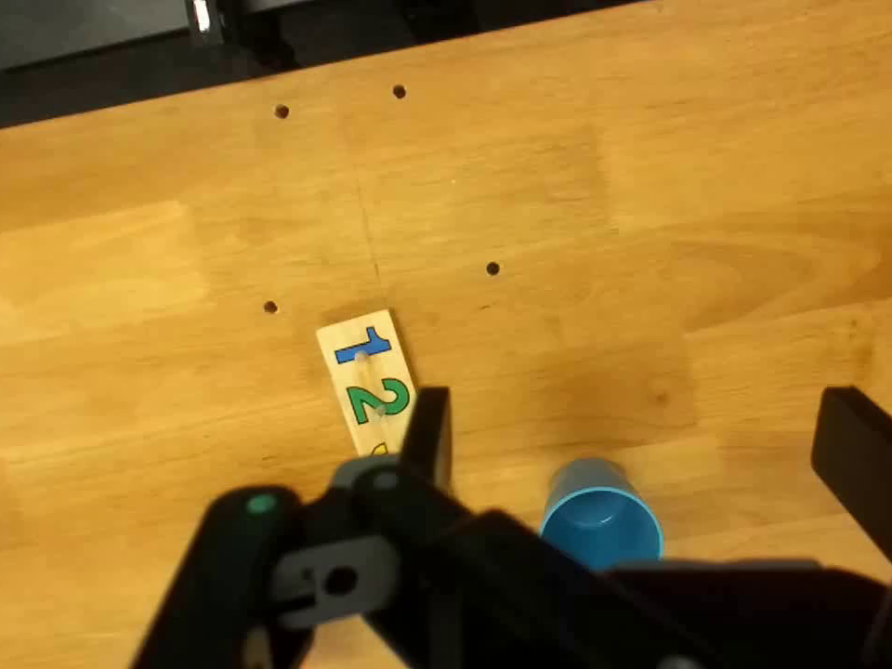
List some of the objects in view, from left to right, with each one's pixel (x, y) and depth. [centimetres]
wooden number puzzle board: [371, 377], 47.4 cm
blue cup: [593, 514], 49.6 cm

